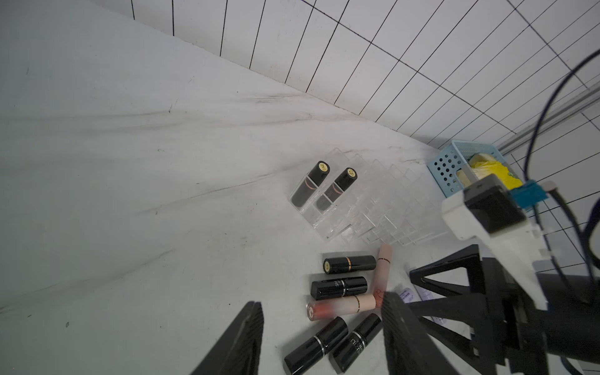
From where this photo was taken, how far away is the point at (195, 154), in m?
approximately 0.281 m
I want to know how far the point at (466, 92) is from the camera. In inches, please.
approximately 19.7 in
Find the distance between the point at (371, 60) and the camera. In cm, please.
approximately 43.6 cm
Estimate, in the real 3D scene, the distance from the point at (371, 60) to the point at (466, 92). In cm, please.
approximately 26.8 cm
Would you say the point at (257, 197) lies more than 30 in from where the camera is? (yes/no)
no
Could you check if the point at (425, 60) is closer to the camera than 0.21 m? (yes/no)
no
